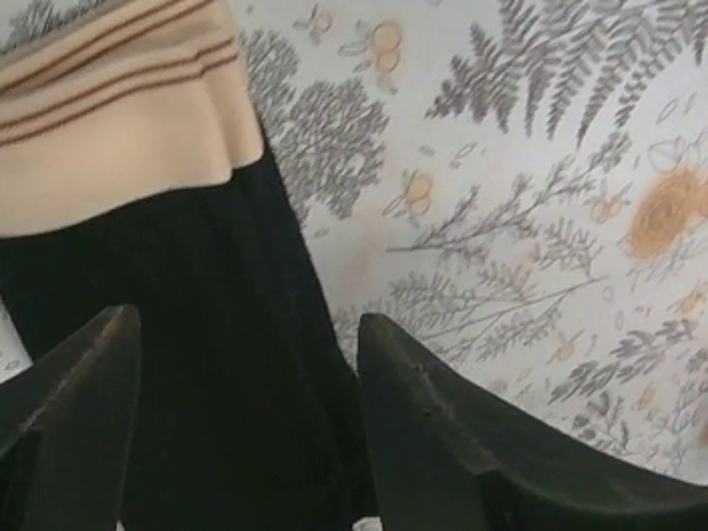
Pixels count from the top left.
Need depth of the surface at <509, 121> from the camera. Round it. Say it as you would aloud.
Twenty-nine centimetres

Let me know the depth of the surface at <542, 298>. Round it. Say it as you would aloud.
Thirty-six centimetres

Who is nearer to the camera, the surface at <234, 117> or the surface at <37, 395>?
The surface at <37, 395>

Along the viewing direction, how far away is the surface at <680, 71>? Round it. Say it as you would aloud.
Thirty-four centimetres

